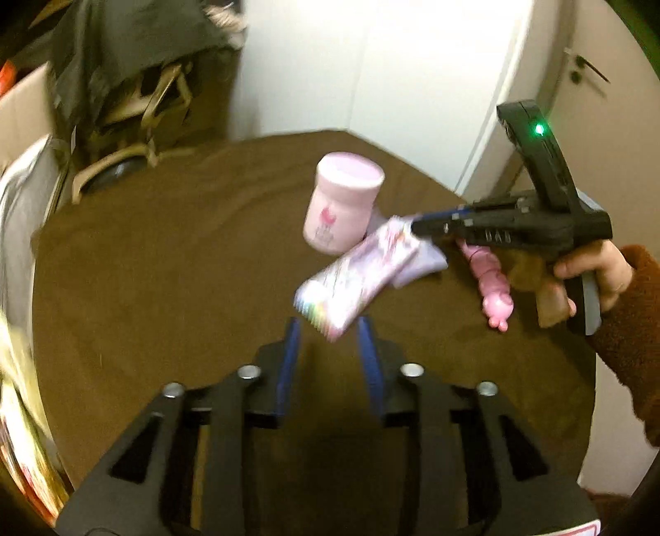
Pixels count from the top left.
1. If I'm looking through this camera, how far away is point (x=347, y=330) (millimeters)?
Roughly 160 mm.
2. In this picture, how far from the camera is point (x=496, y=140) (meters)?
Estimated at 0.469 m.
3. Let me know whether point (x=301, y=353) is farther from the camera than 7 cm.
Yes.
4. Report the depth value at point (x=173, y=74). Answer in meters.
Approximately 0.565 m.
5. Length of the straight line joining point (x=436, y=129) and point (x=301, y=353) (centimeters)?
Just about 57.3 cm.
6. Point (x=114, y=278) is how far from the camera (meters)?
Maybe 0.142 m.
